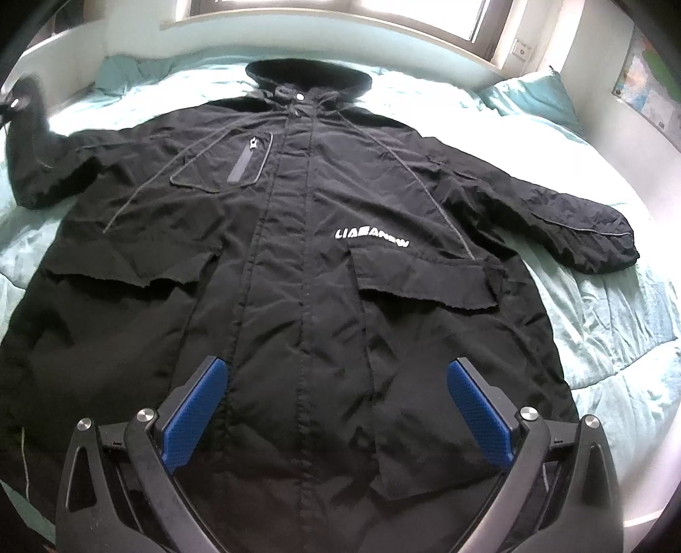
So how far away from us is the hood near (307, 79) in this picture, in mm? 450
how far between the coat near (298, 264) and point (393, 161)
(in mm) 246
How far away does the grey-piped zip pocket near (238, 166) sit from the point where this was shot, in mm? 286
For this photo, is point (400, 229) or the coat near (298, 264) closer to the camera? coat near (298, 264)
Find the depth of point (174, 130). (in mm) 298
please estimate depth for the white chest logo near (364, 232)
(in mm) 237
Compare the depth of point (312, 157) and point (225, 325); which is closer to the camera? point (225, 325)
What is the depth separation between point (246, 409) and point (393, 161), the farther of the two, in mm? 229
